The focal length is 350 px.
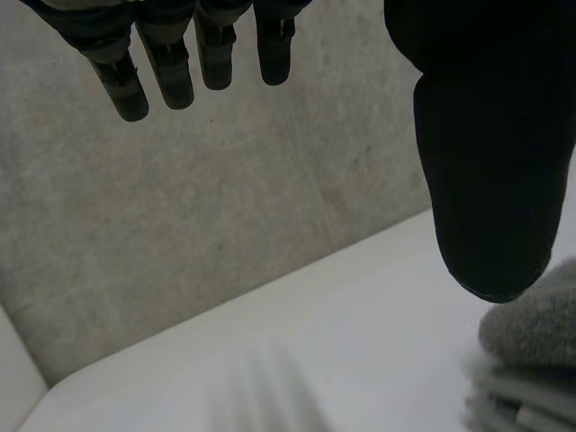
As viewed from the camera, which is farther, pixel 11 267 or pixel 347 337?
pixel 11 267

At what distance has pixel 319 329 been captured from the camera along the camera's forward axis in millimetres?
433

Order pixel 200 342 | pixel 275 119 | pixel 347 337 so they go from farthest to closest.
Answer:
pixel 275 119
pixel 200 342
pixel 347 337

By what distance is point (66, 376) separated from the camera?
60.6 centimetres

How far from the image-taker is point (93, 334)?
0.62 metres

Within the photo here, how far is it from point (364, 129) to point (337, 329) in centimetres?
43.3

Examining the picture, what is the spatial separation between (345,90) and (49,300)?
0.65m

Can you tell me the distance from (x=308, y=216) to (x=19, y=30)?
1.849 ft

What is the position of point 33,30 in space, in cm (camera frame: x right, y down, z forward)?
(-40.4, -29.9, 55.5)

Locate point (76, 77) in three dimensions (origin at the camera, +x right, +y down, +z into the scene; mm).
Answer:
(-348, -232, 575)

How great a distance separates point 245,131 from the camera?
2.129ft

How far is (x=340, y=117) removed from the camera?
690 mm

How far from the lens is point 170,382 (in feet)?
1.46

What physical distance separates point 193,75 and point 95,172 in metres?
0.24

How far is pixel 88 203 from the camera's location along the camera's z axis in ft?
1.96

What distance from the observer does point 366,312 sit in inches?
16.90

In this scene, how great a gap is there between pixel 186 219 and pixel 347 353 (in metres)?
0.39

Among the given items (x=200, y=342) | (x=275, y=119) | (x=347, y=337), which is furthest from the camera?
(x=275, y=119)

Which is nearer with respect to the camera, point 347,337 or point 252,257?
point 347,337

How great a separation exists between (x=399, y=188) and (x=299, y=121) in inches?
9.86

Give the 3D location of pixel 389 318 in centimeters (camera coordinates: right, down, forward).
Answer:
(11.4, 11.2, 39.9)

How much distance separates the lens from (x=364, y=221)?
28.45 inches
